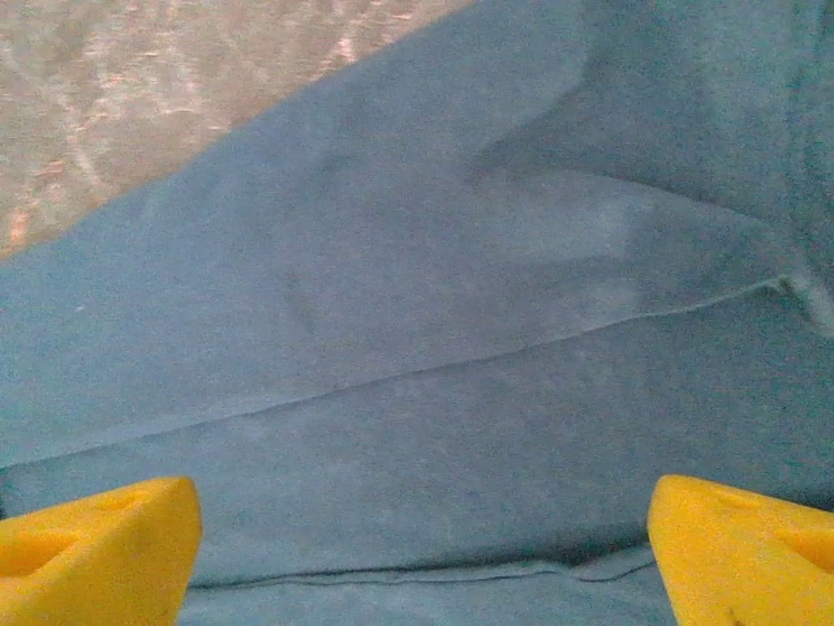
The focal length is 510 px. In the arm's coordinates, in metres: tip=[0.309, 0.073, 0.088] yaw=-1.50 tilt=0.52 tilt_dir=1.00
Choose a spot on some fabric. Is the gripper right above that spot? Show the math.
Fabric: at (504, 279)
Going straight down, the gripper lands at: (520, 390)
Offset right in the picture ≈ -0.006 m
Offset up in the picture ≈ 0.033 m
Picture right, in the arm's axes = (cos(yaw), sin(yaw)) = (cos(-1.50), sin(-1.50)) = (0.071, -0.997)
Picture up, in the arm's axes = (-sin(yaw), cos(yaw)) = (0.997, 0.071)
Move = offset right * picture right + offset up * picture up = -0.006 * (0.071, -0.997) + 0.033 * (0.997, 0.071) = (0.032, 0.008) m
Target = tip + move = (0.309, 0.073) + (0.032, 0.008) = (0.341, 0.081) m
Distance to move = sqrt(0.032^2 + 0.008^2) = 0.033 m
Lined up (within 0.02 m)? 0.033 >= 0.02, so no
